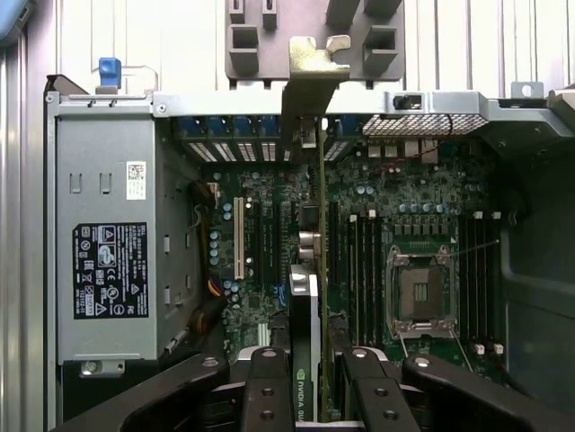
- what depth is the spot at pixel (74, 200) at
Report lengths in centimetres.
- About 23.4 centimeters.
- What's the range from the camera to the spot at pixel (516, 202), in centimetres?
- About 36.5 centimeters.
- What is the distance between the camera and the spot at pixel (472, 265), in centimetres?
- About 38.7 centimeters.
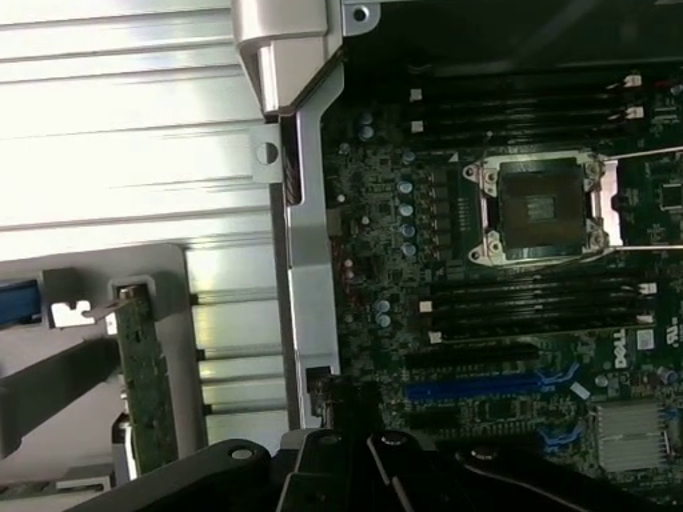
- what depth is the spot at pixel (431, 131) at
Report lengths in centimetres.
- About 34.7 centimeters.
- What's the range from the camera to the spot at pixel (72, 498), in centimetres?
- About 34.0 centimeters.
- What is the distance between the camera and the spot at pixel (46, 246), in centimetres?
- About 36.2 centimeters.
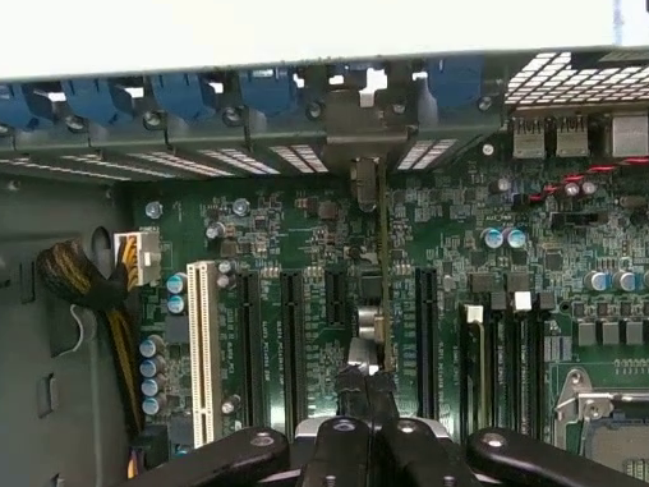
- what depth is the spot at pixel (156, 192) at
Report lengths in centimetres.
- About 23.6 centimeters.
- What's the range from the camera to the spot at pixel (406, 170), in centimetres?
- About 21.9 centimeters.
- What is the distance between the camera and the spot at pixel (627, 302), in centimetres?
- About 22.1 centimeters.
